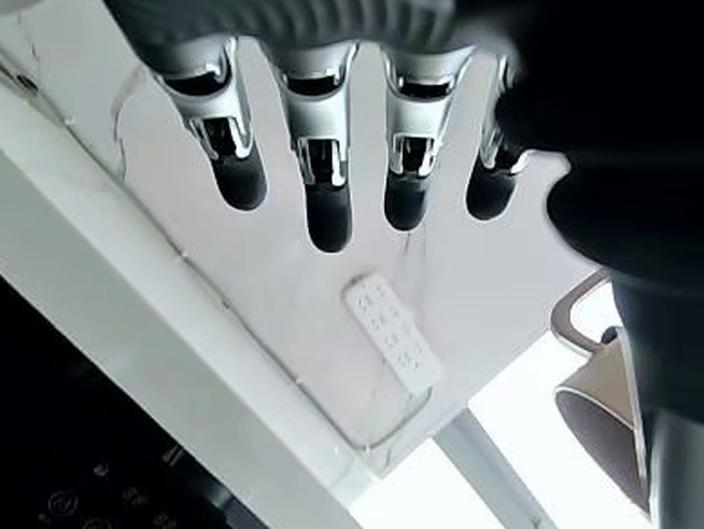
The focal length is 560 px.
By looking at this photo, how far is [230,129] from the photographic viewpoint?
0.15 metres

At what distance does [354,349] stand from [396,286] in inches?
3.57

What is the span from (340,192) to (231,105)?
5.5 cm

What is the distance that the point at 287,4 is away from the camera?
7.0cm

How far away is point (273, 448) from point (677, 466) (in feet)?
0.66

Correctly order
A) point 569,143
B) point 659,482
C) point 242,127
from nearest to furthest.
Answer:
point 569,143 → point 659,482 → point 242,127

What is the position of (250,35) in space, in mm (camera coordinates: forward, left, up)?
(77, 12, 28)

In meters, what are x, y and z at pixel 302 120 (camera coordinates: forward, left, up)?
(0.163, 0.013, 0.038)

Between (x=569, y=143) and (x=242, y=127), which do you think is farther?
(x=242, y=127)

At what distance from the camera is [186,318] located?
0.869 feet

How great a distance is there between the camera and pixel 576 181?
0.06m

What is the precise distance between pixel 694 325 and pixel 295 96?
116mm

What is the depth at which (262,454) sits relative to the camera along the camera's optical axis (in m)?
0.25

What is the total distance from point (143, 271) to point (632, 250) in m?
0.23

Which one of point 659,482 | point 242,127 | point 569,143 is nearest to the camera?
point 569,143

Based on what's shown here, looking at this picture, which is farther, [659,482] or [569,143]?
[659,482]

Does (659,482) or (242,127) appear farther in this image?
(242,127)

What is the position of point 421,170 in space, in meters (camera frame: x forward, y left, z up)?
(0.182, -0.022, 0.029)

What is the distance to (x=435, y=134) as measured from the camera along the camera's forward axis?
0.553ft

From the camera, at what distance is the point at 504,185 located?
0.564ft

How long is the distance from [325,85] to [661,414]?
0.361 feet

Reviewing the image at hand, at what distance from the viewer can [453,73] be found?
143 millimetres

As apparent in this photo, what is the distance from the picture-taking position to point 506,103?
0.209ft
